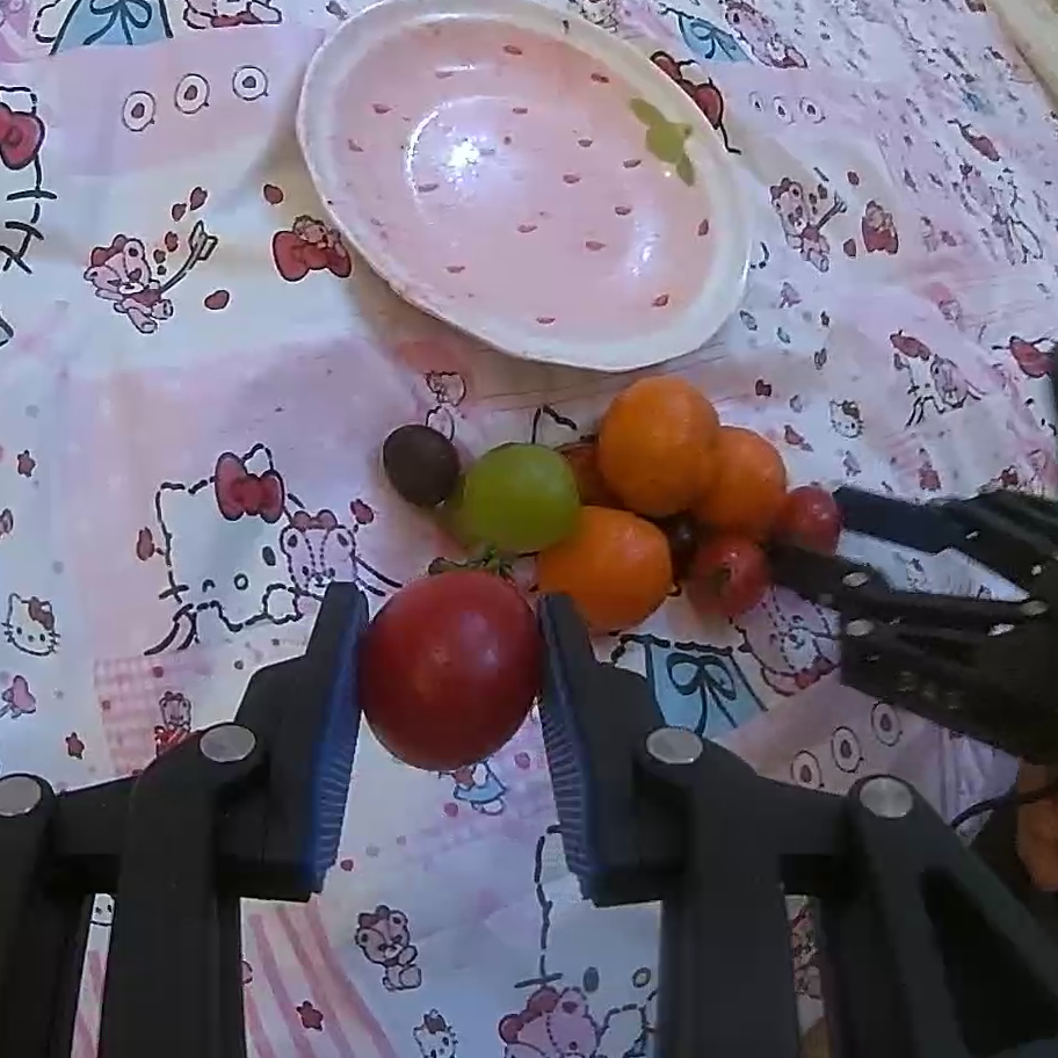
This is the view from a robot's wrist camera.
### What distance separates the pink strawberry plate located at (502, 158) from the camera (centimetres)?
29.6

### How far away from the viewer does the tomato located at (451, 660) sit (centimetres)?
10.0

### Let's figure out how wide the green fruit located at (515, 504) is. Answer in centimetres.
3.4

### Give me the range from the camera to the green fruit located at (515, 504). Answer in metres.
0.194

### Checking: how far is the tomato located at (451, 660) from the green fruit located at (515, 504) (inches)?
3.8

